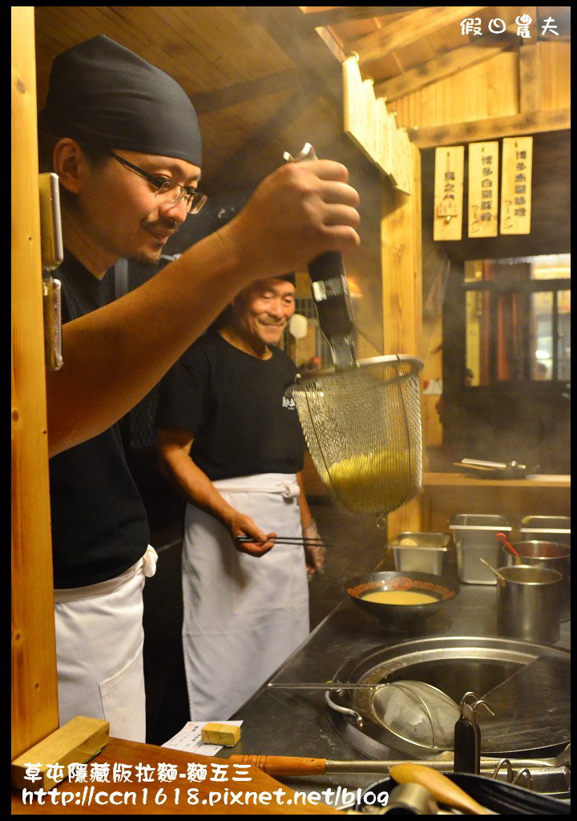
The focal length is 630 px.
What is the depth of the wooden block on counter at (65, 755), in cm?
76.6
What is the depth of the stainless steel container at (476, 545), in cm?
209.6
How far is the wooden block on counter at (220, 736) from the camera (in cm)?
104.9
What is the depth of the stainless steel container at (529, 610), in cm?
152.1
